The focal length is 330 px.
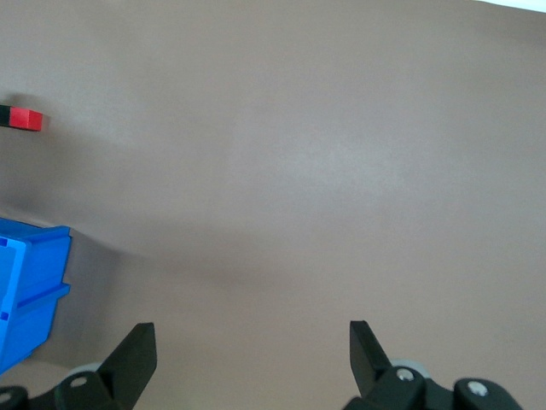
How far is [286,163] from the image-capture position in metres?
0.650

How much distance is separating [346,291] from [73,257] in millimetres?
561

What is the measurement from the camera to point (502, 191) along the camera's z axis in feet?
2.092

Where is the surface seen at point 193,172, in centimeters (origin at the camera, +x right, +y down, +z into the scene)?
(-16.3, -6.8, 65.7)

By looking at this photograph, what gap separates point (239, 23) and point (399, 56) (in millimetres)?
318

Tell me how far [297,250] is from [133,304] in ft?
1.160

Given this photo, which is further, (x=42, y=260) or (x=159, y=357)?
(x=159, y=357)

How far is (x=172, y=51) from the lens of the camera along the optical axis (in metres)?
0.647

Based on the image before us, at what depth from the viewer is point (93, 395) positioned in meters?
0.096

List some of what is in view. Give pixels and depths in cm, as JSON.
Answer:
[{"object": "red cube", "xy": [26, 119], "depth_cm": 63.3}]

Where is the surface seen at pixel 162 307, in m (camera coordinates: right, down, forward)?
(-0.230, 0.207, 0.672)

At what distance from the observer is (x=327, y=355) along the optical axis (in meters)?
0.665

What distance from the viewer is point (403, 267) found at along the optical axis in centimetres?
65.2

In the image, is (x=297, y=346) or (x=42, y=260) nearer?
(x=42, y=260)

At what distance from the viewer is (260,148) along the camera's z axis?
2.133ft

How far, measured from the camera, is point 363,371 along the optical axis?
128 mm

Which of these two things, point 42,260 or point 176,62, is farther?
point 176,62

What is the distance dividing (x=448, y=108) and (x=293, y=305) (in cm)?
49.0
